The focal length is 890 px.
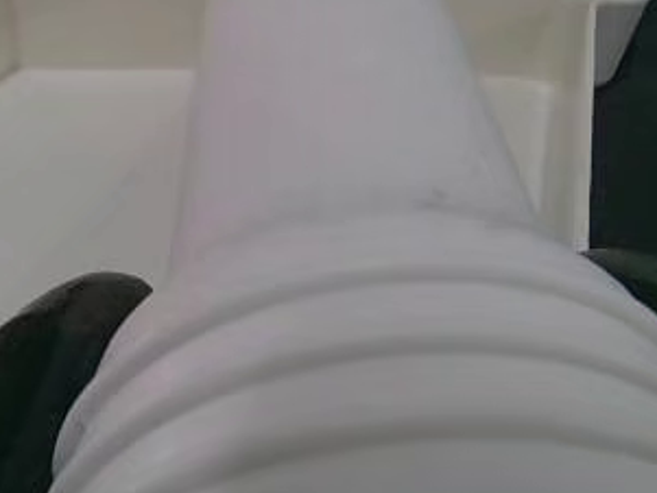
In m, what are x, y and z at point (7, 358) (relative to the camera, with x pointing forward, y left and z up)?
(0.071, 0.026, -0.009)

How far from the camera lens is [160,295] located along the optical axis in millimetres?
64

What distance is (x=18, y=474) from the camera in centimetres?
6.2

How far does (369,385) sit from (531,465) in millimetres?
11

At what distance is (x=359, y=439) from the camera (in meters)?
0.058

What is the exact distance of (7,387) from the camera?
6.8 cm

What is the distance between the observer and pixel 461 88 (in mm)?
86

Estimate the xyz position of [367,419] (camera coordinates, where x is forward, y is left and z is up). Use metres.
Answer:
(0.058, -0.002, -0.011)

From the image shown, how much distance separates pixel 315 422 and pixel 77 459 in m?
0.016

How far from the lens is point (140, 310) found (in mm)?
64

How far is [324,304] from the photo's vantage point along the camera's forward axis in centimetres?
6.0

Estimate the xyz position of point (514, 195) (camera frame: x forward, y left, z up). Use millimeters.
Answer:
(75, -15, 4)

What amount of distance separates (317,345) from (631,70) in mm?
316

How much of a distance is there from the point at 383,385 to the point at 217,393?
0.011 metres

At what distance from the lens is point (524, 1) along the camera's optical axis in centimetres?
30.5

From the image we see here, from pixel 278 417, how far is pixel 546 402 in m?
0.018

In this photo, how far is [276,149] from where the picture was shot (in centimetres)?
7.5
